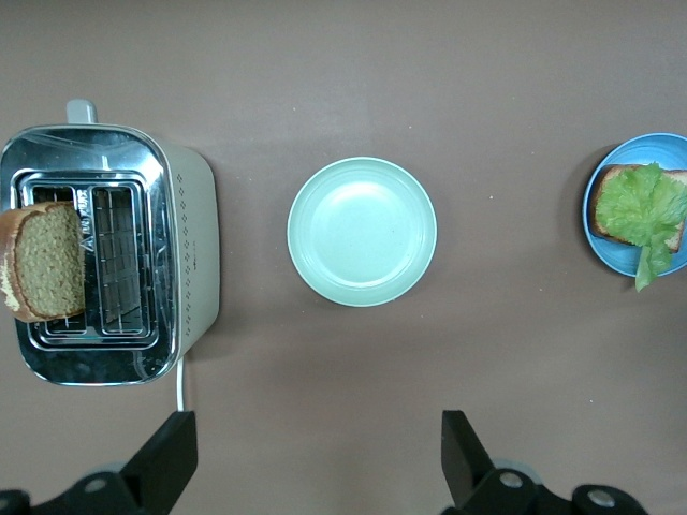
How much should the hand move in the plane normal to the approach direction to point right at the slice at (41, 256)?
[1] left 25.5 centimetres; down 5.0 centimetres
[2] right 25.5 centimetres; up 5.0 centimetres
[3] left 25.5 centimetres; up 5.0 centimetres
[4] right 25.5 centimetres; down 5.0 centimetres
[3] left 25.5 centimetres; up 5.0 centimetres
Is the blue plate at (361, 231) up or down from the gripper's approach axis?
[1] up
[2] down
[1] up
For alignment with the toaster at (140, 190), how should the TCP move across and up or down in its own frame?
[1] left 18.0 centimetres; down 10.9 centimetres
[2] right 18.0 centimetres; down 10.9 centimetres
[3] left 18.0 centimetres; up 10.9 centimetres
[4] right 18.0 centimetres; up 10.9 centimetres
[3] left 18.0 centimetres; up 10.9 centimetres
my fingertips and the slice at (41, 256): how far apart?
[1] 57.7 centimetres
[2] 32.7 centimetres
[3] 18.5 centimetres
[2] 32.7 centimetres
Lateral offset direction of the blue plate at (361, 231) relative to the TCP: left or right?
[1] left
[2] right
[2] right
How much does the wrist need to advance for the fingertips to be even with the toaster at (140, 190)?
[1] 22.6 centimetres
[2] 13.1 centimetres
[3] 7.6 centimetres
[1] 22.6 centimetres
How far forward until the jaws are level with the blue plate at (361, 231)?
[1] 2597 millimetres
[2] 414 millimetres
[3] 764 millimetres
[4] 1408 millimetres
[2] 414 millimetres
